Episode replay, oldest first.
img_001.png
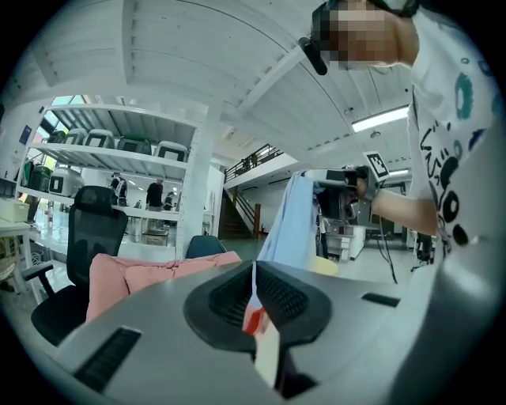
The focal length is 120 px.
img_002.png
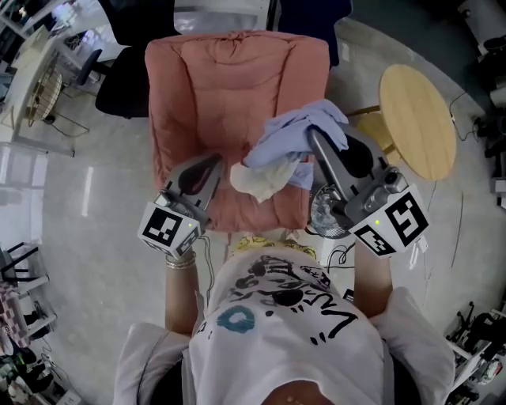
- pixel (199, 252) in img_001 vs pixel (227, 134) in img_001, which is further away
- Pixel (227, 134) in img_001.
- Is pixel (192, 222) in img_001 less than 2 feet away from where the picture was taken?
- No.
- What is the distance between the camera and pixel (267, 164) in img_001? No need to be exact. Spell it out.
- Fourteen feet.
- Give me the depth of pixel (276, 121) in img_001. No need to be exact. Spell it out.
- Seven feet.
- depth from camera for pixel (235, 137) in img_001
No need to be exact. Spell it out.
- Twenty-three feet.
